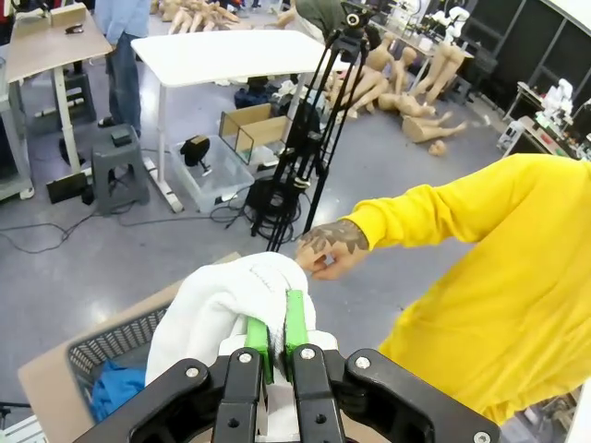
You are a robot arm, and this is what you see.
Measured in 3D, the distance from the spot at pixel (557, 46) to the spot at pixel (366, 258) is 478 cm.
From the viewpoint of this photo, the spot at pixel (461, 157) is 337 cm away.
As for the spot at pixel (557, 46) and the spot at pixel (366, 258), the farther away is the spot at pixel (557, 46).
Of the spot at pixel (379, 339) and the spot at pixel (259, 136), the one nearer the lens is the spot at pixel (379, 339).
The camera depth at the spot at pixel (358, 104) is 319 cm.
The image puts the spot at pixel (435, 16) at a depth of 340 cm.
